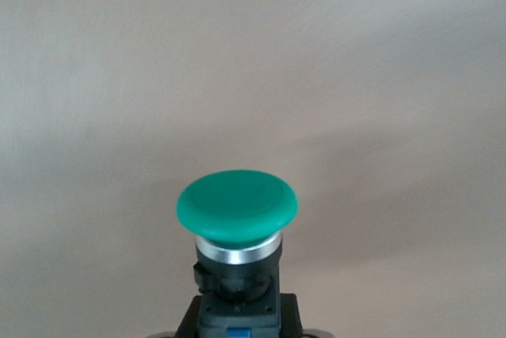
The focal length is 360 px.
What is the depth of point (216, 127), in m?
0.194
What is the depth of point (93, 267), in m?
0.217
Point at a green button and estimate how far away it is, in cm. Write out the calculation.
Position in the image: (237, 207)
Edges: (177, 208), (296, 208)
Size in the image = 296 − 177 = 119 px
True size ≈ 4.1 cm
Distance from the camera = focal length × true size ÷ size in the image = 360 × 4.1 ÷ 119 = 12.4 cm
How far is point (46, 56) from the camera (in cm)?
18.2
